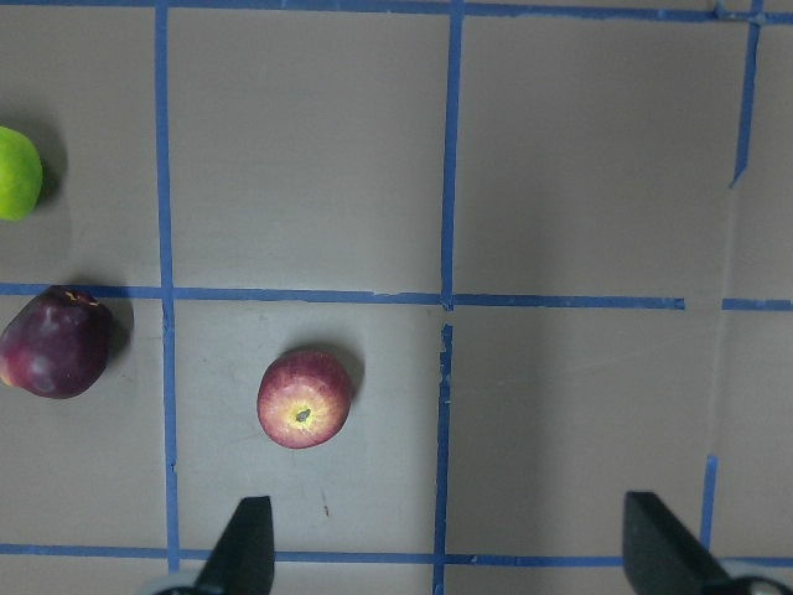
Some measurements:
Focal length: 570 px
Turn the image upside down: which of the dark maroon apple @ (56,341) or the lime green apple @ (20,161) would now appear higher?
The dark maroon apple
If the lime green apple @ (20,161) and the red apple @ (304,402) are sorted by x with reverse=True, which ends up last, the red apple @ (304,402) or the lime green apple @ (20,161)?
The lime green apple
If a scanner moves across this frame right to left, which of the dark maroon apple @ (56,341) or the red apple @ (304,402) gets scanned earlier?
The red apple
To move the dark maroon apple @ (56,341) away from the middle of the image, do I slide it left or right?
Left
